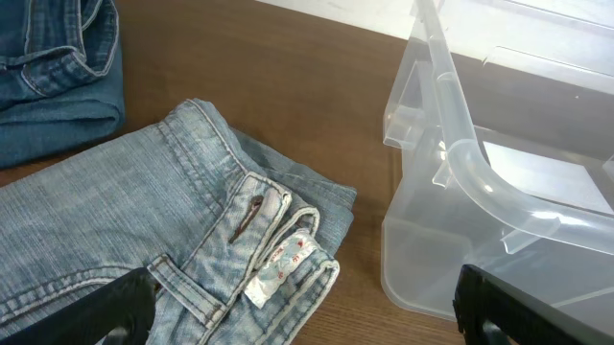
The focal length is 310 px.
> Compute the distance between the fingertips and the jeans at (60, 52).
About 262 mm.
> How far does the arm still need to advance before the fingertips are even with the light denim at (139, 205)?
About 92 mm.
> How far ahead along the tool axis is the container at (500, 114) from the TCP?
About 292 mm.
> If the gripper were to line up with the container at (500, 114), would it shift left or right?
Right.
> To get my fingers lined up with the light denim at (139, 205), which way and how far do I move sideways?
103 mm left.
